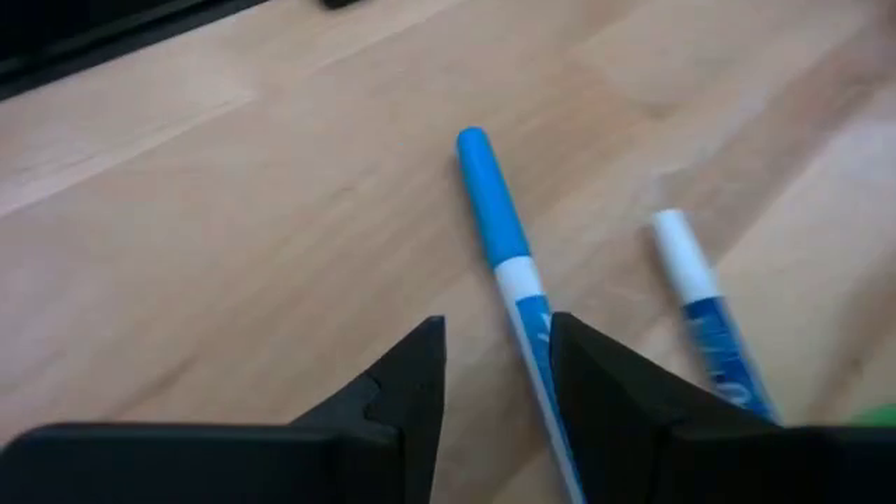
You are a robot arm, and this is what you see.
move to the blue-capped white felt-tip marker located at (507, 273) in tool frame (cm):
right: 0.3, up: 1.4 and forward: 0.2
